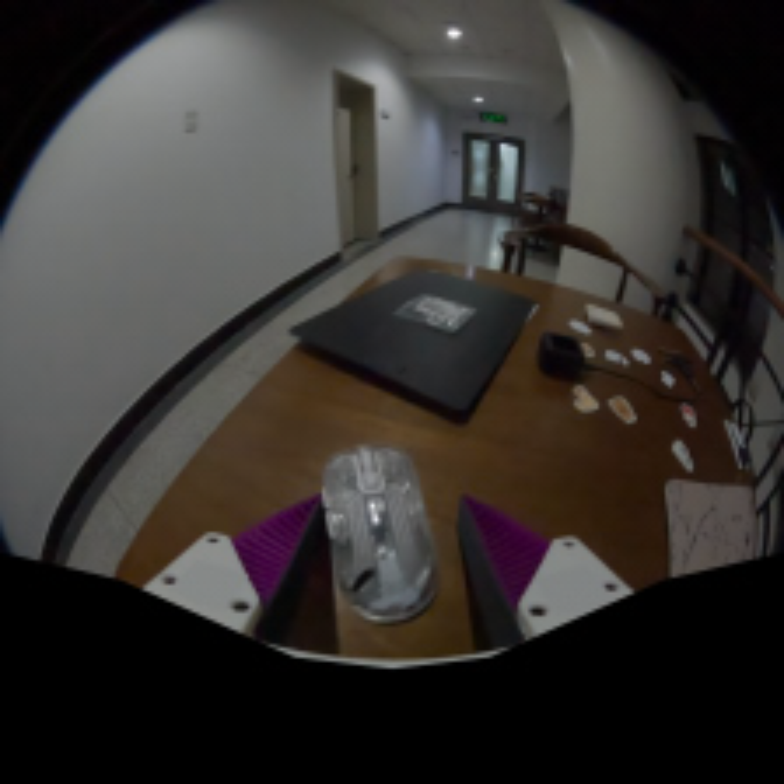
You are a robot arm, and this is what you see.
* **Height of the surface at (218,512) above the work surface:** 0 mm
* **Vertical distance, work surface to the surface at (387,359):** 15 mm
